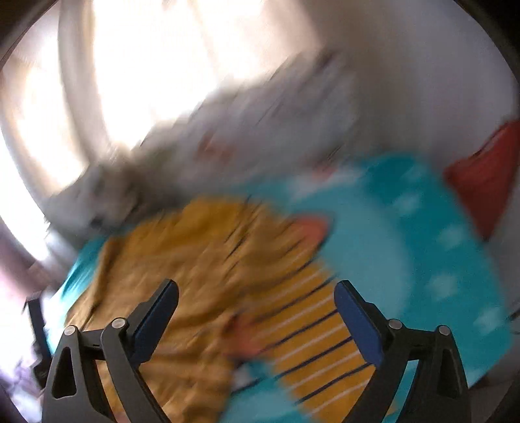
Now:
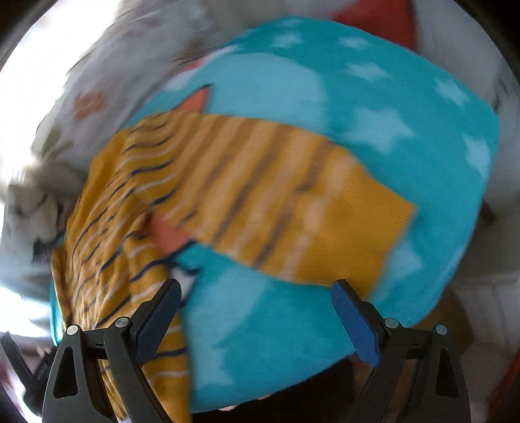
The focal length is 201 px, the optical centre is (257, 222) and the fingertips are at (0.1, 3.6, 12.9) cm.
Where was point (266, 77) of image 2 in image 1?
[373, 241]
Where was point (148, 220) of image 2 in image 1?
[236, 317]
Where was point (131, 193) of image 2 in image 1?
[231, 284]
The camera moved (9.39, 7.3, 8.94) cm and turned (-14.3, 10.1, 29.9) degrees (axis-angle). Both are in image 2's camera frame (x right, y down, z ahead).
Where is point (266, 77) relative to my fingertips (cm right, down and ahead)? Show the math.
Match in image 1: (373, 241)
Lens distortion: too large to triangulate
Depth ~ 20.4 cm
Right of the camera ~ 1.1 cm
Down from the camera ~ -18.2 cm
From the fingertips = (right, down, depth) - fingertips = (1.1, -18.2, 20.4) - (0.1, 3.6, 12.9) = (1.0, -21.8, 7.5) cm
Is that point where the fingertips would close? no
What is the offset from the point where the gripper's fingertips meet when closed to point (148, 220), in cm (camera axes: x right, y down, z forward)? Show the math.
Match in image 1: (236, 317)
Lens distortion: too large to triangulate
Depth ~ 20.5 cm
Right of the camera ~ -12.4 cm
Down from the camera ~ -0.2 cm
From the fingertips = (right, down, depth) - fingertips = (-12.4, -0.2, 20.5) - (0.1, 3.6, 12.9) = (-12.5, -3.8, 7.6) cm
Is that point where the fingertips would close? no
